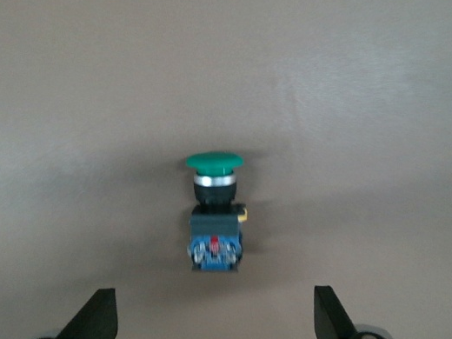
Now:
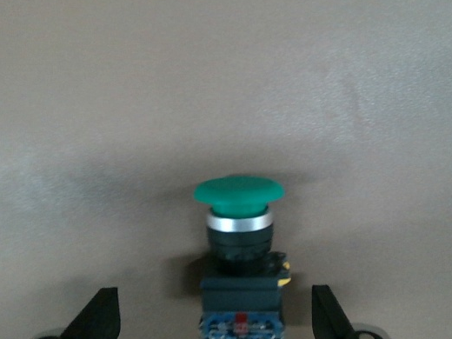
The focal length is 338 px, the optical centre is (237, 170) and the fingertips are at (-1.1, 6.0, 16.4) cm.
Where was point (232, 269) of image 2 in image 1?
[209, 209]
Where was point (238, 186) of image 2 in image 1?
[214, 157]
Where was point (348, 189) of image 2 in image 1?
[289, 162]
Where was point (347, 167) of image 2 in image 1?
[288, 147]
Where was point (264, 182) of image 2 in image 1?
[231, 155]
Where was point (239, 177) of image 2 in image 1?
[215, 153]
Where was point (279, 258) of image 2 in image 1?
[240, 206]
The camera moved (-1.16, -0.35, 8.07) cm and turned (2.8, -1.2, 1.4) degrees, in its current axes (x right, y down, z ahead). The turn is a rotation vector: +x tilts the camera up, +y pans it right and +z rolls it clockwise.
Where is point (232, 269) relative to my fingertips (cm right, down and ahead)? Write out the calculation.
Same point in image 1: (209, 209)
Lens distortion: small
Without the rotation = (209, 209) rotated by (-2.8, 1.2, -1.4) degrees = (217, 226)
Parallax in y = 226 - 269 = -43 px
Pixels from centre = 226 - 170 = 56 px
Depth = (focal length * move down - pixels from centre * move ahead) / parallax = (338 * (-0.35) - 56 * 8.07) / (-43) = (-118.3 - 451.92) / (-43) = -570.22 / (-43) = 13.3 cm
Right of the camera = (x - centre x) * depth / focal length = (232 - 237) * 13.3 / 338 = -0.2 cm
Down from the camera = (y - centre y) * depth / focal length = (269 - 170) * 13.3 / 338 = 3.9 cm
From the fingertips = (right, down, depth) - fingertips = (-0.2, 3.9, 13.3) - (-1.1, 6.0, 16.4) = (0.9, -2.1, -3.1) cm
Would closing now pinch that exact spot? no
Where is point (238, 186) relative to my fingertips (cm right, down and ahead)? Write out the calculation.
Same point in image 1: (214, 157)
Lens distortion: small
Without the rotation = (214, 157) rotated by (-2.8, 1.2, -1.4) degrees = (221, 174)
Parallax in x = 221 - 238 = -17 px
Pixels from centre = 221 - 237 = -16 px
Depth = (focal length * move right - pixels from centre * move ahead) / parallax = (338 * (-1.16) - (-16) * 8.07) / (-17) = (-392.08 - (-129.12)) / (-17) = -262.96 / (-17) = 15.5 cm
Right of the camera = (x - centre x) * depth / focal length = (238 - 237) * 15.5 / 338 = 0.0 cm
Down from the camera = (y - centre y) * depth / focal length = (186 - 170) * 15.5 / 338 = 0.7 cm
From the fingertips = (right, down, depth) - fingertips = (0.0, 0.7, 15.5) - (-1.1, 6.0, 16.4) = (1.1, -5.3, -0.9) cm
Would closing now pinch that exact spot? no
